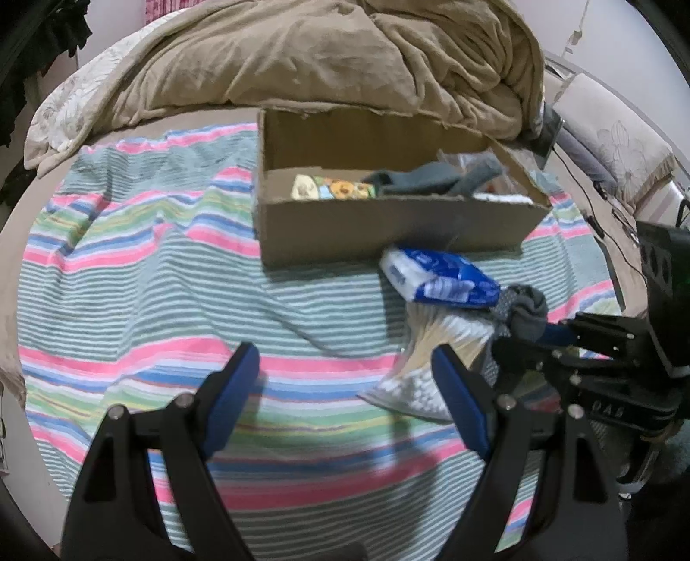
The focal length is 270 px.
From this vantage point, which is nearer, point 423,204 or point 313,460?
point 313,460

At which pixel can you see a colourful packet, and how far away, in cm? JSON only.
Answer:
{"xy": [332, 189], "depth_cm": 18.6}

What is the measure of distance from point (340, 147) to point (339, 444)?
0.24 m

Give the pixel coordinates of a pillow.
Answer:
(613, 147)

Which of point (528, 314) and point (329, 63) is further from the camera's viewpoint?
point (329, 63)

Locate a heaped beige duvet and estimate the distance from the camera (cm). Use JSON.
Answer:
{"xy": [345, 56], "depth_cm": 32.7}

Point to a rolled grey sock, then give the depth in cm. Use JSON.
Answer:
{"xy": [524, 311], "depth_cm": 14.1}

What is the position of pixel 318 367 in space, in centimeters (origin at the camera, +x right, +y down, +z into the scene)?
(-1.6, 5.6, 15.9)

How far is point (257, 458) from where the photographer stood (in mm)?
103

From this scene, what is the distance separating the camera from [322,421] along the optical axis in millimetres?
141

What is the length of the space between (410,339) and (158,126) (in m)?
0.49

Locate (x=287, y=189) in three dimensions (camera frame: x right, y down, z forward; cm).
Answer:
(-4.9, -7.8, 21.7)

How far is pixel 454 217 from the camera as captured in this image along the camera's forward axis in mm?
166

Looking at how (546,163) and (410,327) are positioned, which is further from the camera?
(546,163)

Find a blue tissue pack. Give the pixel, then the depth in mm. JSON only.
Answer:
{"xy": [444, 276], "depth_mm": 144}

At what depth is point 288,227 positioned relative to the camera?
5.61 inches

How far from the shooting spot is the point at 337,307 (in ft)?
0.56

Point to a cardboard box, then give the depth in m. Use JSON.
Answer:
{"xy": [388, 233], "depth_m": 0.167}

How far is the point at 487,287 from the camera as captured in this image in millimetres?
147

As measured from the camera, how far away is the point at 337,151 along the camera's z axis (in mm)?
230

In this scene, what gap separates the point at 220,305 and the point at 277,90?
0.40m

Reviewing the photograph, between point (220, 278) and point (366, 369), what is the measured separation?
0.11m

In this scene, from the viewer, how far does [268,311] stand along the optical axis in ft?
0.52
